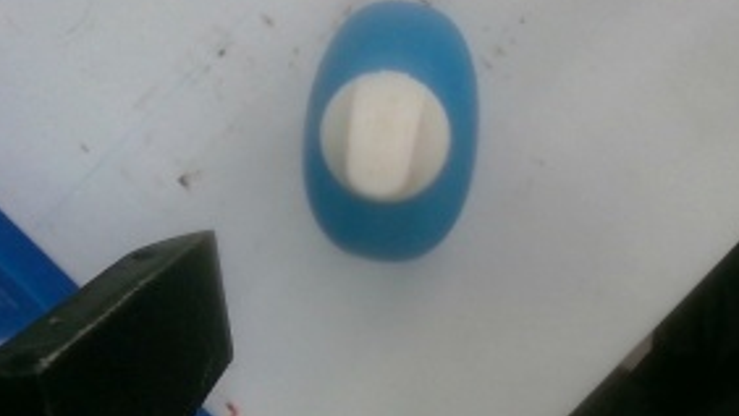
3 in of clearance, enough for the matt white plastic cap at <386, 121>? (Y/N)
Y.
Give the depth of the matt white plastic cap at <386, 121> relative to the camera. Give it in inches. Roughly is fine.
It's 5 in away.
